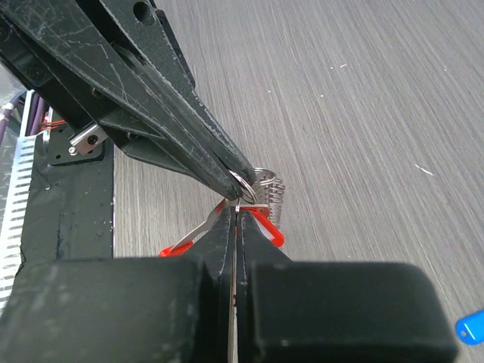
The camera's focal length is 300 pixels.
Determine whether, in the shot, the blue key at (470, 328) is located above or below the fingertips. below
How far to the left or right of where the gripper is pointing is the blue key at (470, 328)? 0.026 meters to the right
